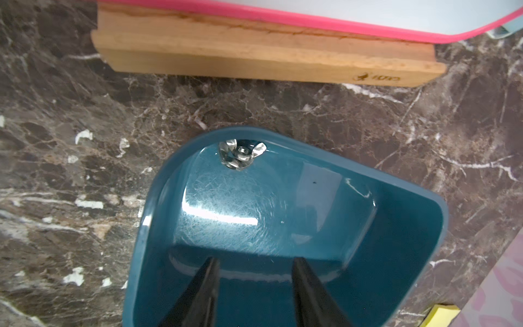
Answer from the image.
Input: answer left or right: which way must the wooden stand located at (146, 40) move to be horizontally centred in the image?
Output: right
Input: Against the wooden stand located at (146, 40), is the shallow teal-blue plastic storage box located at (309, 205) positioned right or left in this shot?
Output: right
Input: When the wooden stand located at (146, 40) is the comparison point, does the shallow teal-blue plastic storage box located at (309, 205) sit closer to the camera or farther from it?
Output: farther
